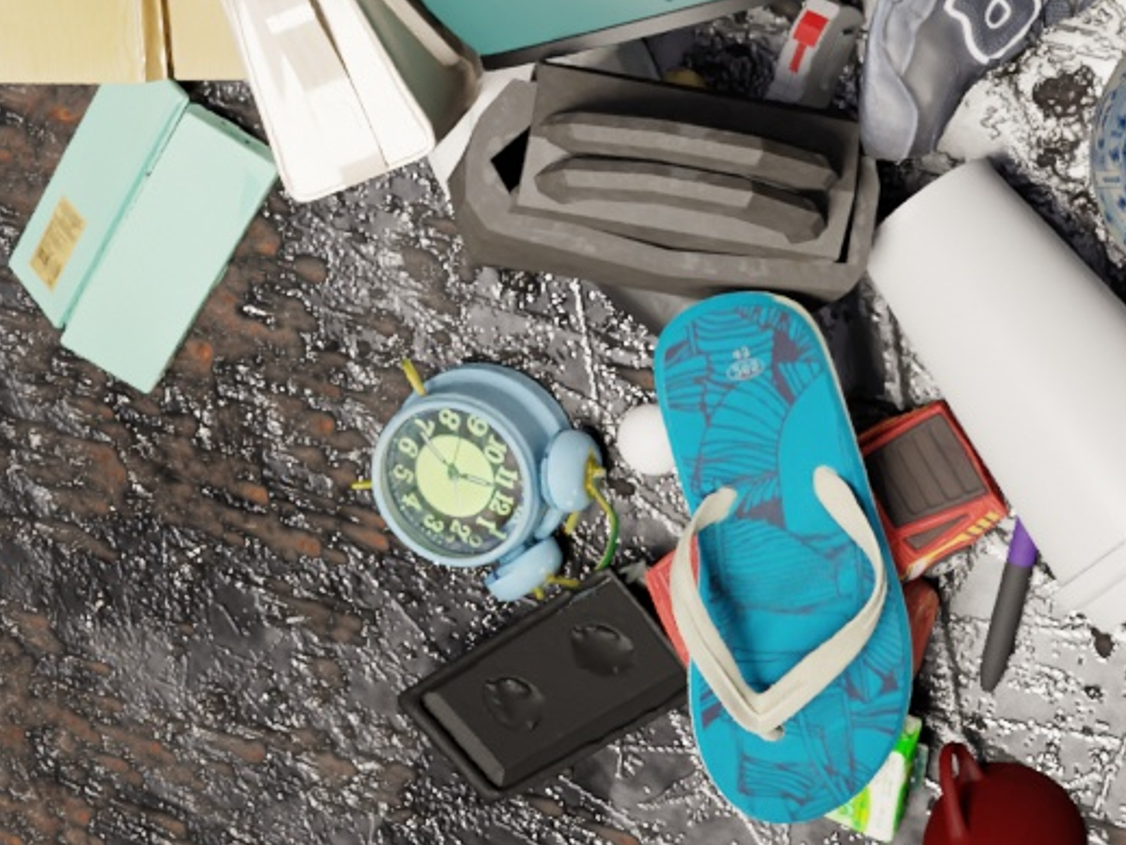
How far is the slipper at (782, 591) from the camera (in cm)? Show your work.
Edges: (729, 293), (823, 819)
Actual size parallel to the image plane ≈ 26.3 cm
Size in the image = sqrt((823 - 729)^2 + (819 - 293)^2) = 534 px
Focal length ≈ 1990 px
Distance = focal length * actual size / size in the image = 1990 * 26.3 / 534 = 98.0 cm
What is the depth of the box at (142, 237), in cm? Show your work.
Edges: (203, 107), (65, 347)
Actual size parallel to the image plane ≈ 17.1 cm
Size in the image = sqrt((203 - 65)^2 + (347 - 107)^2) = 277 px
Distance = focal length * actual size / size in the image = 1990 * 17.1 / 277 = 122.8 cm
